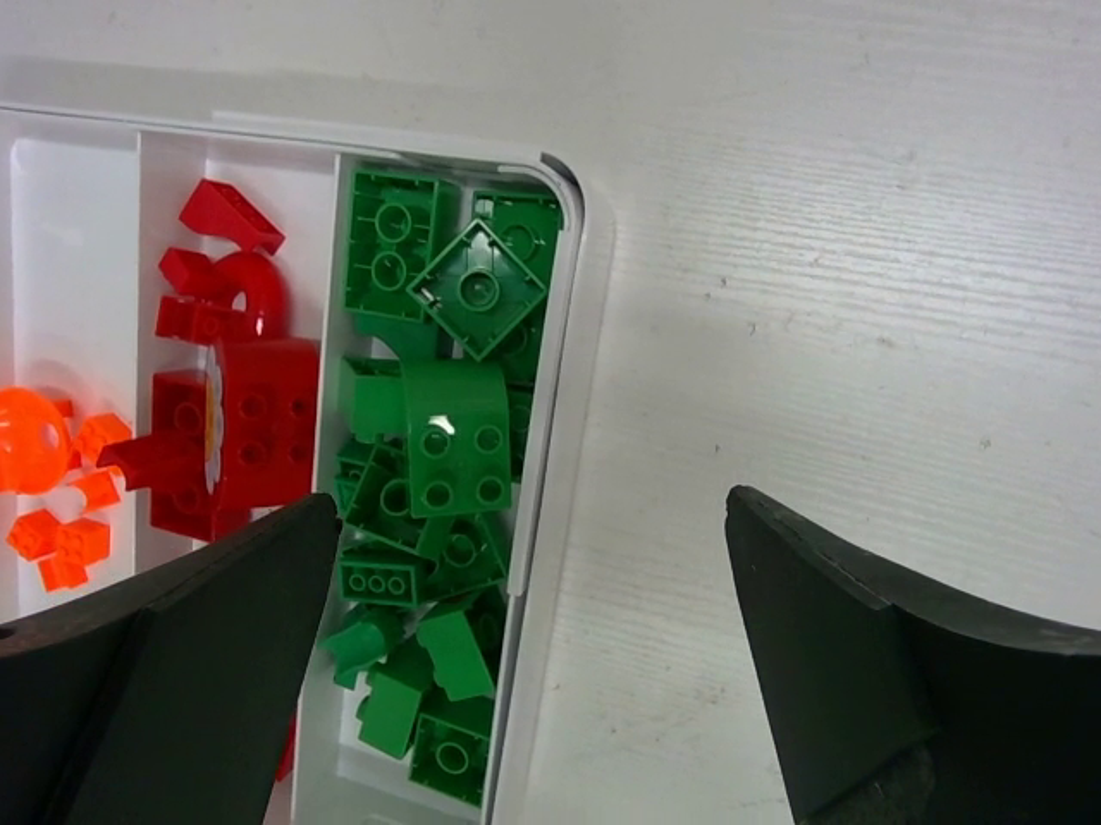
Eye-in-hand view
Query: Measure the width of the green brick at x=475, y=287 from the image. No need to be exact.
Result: 3cm
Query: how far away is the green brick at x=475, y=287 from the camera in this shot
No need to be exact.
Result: 21cm
